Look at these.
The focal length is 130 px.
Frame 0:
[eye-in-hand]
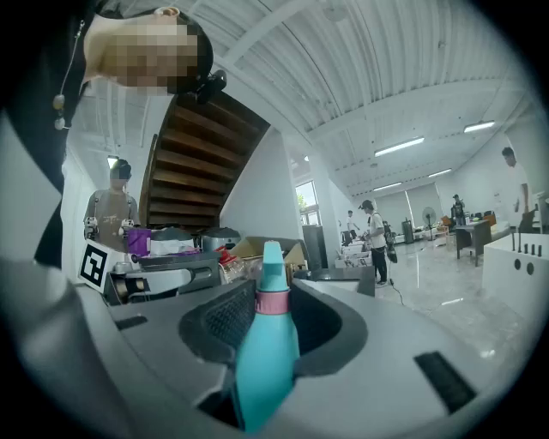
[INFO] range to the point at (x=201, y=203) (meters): 2.04
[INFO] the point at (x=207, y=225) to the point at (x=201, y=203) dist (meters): 0.47
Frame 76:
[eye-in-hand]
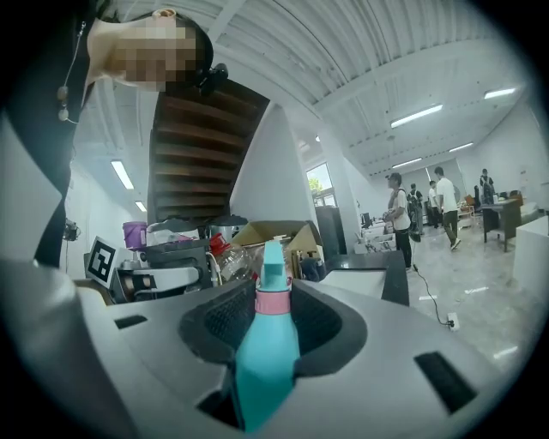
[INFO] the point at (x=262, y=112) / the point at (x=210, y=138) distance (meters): 0.74
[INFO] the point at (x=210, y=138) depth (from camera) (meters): 1.34
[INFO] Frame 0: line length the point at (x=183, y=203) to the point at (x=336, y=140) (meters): 2.97
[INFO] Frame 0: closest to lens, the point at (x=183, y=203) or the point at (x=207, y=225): point at (x=183, y=203)
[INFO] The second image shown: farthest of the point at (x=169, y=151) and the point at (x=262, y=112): point at (x=262, y=112)
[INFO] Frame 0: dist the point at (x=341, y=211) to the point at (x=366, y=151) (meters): 2.06
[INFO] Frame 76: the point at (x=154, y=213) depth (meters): 1.54
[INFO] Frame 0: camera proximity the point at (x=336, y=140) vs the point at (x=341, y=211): point at (x=336, y=140)
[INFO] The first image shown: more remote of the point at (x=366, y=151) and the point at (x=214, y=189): point at (x=366, y=151)
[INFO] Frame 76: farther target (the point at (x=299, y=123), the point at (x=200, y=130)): point at (x=299, y=123)
